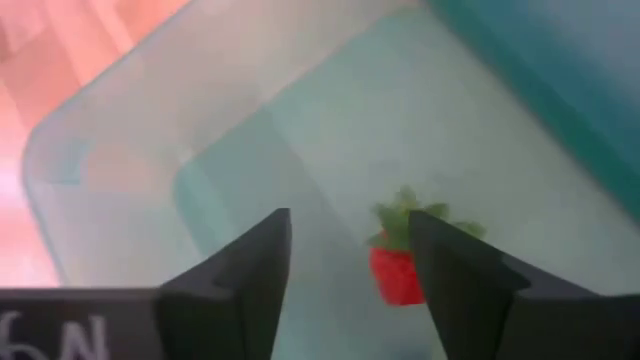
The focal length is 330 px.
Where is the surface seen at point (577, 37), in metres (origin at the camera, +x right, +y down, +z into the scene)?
(0.093, -0.052, 0.116)

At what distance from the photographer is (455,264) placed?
7.7cm

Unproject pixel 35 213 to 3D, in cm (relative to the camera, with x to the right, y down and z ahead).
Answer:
(-17.9, 2.1, 20.1)

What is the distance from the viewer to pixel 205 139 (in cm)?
18.1

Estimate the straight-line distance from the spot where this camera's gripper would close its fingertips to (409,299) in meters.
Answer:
0.052

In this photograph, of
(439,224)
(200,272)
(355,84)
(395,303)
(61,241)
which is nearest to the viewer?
(200,272)

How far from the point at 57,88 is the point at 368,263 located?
23.0 cm

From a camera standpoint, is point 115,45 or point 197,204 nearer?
point 197,204

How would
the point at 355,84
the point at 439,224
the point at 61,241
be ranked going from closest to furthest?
the point at 439,224 → the point at 355,84 → the point at 61,241

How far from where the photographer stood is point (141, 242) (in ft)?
0.590

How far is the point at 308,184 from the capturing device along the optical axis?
0.163 m

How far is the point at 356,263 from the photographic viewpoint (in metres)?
0.151

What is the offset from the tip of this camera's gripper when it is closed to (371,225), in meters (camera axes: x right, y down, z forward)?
(0.013, 0.002, 0.043)

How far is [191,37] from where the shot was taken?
195mm

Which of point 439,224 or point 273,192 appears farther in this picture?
point 273,192

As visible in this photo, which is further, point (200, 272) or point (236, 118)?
point (236, 118)

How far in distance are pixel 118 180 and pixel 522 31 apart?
21.7cm

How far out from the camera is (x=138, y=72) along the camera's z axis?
0.200 meters

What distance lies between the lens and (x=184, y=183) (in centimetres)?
17.9

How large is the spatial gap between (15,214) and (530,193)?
0.959ft

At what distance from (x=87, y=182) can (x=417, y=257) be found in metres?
0.198

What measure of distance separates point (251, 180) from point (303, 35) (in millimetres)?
84

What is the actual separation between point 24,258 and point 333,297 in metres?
0.193

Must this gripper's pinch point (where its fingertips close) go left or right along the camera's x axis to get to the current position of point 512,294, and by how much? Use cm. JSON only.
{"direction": "right", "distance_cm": 2.4}

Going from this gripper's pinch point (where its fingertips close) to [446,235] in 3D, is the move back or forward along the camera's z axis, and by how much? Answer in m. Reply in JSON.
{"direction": "back", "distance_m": 0.024}

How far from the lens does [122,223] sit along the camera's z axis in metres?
0.185

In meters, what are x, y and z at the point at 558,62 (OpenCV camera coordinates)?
(0.090, -0.045, 0.122)
